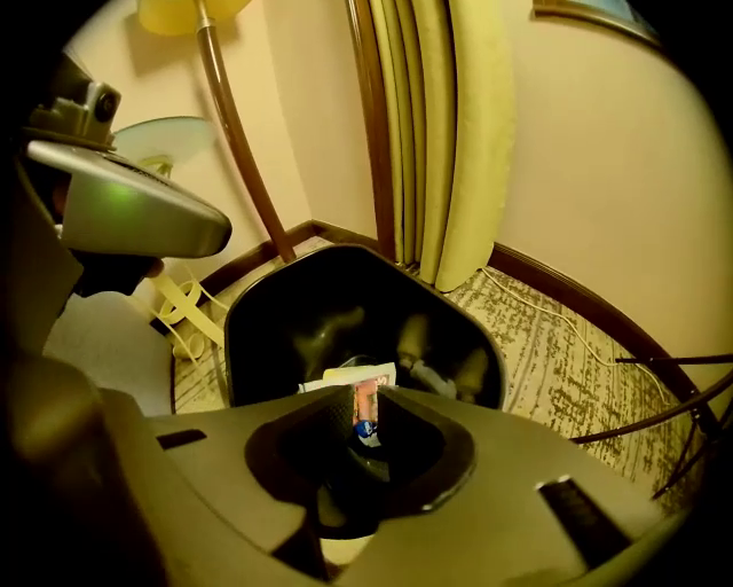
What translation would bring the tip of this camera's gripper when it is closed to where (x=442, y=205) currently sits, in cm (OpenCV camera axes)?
(20.0, -28.2, 28.2)

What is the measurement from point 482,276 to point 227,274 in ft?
3.953

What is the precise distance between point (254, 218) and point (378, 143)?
71.6 cm

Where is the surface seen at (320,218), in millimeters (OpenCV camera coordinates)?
(-264, -440, 912)

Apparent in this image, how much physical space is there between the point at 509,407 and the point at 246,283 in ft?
3.665

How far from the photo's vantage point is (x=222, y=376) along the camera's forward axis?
0.433 m

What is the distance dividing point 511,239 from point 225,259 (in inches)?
51.04

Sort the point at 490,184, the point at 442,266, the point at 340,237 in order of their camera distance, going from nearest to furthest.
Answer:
the point at 490,184
the point at 442,266
the point at 340,237

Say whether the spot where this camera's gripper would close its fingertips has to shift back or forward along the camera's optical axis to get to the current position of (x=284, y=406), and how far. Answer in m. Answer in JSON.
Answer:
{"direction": "back", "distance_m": 0.039}

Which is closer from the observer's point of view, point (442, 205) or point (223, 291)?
point (442, 205)

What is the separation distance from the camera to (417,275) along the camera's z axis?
64.2 cm

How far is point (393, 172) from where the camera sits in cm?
45.5

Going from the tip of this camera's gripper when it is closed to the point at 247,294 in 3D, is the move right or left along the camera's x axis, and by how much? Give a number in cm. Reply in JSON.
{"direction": "left", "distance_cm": 15.4}

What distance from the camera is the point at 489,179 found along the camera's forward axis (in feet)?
1.047

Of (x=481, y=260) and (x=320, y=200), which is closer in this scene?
(x=481, y=260)

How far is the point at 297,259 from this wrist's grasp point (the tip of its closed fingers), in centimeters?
19.5

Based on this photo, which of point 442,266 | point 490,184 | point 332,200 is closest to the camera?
point 490,184

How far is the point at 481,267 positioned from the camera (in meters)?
0.595

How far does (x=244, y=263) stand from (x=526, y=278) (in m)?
1.315

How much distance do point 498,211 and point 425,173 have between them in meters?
0.261

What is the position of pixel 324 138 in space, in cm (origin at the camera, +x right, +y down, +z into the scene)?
(-16.1, -60.5, 51.6)

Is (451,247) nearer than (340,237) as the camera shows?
Yes

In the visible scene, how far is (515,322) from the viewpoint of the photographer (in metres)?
0.441

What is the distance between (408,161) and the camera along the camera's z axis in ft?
1.387

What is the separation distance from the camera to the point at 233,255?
76.4 cm

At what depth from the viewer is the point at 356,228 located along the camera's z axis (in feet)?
2.378

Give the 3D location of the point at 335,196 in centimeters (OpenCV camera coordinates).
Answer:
(-14.1, -44.1, 69.9)
